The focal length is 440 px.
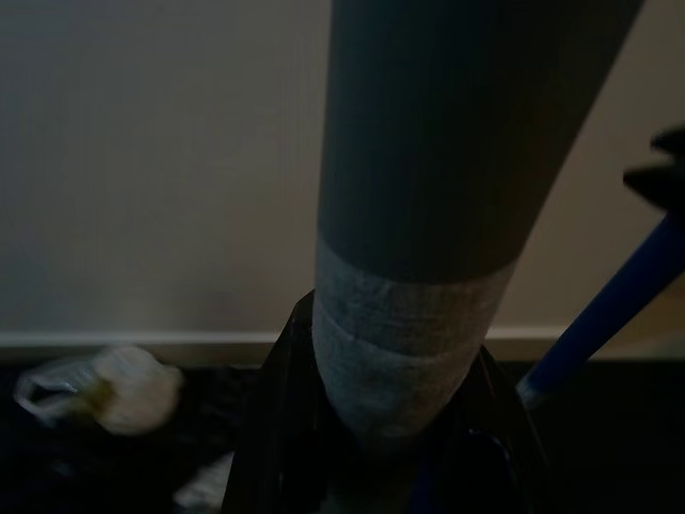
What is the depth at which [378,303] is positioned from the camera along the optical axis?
0.176 feet

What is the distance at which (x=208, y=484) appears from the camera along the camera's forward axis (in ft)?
2.116

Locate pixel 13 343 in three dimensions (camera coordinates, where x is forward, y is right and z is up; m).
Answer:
(0.725, -0.556, -0.146)

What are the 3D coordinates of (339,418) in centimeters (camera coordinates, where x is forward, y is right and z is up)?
(6.5, -0.1, -2.4)

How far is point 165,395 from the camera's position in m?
0.697

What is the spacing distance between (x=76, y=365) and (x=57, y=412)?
7.6 centimetres

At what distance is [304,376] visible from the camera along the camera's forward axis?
6.6 cm

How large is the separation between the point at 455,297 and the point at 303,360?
27 mm

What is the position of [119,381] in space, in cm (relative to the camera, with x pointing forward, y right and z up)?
(64.3, -33.5, -18.7)

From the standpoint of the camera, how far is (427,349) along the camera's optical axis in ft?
0.182

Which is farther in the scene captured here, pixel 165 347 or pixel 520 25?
pixel 165 347

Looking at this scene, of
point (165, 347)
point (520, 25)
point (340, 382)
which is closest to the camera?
point (520, 25)

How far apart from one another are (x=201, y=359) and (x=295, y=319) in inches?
29.09

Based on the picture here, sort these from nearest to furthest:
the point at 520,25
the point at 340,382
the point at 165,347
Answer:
the point at 520,25, the point at 340,382, the point at 165,347

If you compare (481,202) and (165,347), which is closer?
(481,202)

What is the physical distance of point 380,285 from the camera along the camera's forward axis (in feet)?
0.173

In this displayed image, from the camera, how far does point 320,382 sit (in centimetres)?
6.5

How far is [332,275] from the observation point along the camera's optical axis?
5.6 centimetres

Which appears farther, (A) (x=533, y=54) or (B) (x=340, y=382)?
(B) (x=340, y=382)

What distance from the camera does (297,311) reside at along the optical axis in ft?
0.259

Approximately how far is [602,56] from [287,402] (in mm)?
57

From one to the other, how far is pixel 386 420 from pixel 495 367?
22mm
